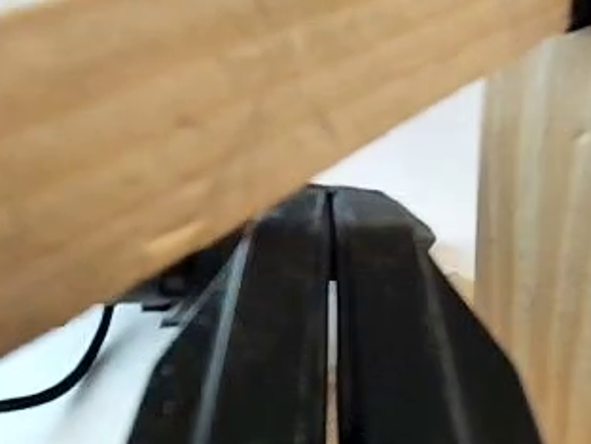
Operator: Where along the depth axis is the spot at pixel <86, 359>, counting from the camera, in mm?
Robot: 214 mm
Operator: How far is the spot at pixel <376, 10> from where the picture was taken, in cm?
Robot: 6.9 cm
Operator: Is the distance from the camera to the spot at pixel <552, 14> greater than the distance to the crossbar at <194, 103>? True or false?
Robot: true
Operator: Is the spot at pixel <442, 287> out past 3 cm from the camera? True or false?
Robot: true
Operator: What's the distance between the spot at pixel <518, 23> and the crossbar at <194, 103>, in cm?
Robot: 5.0 cm
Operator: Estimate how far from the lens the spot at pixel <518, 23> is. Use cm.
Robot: 8.1 cm
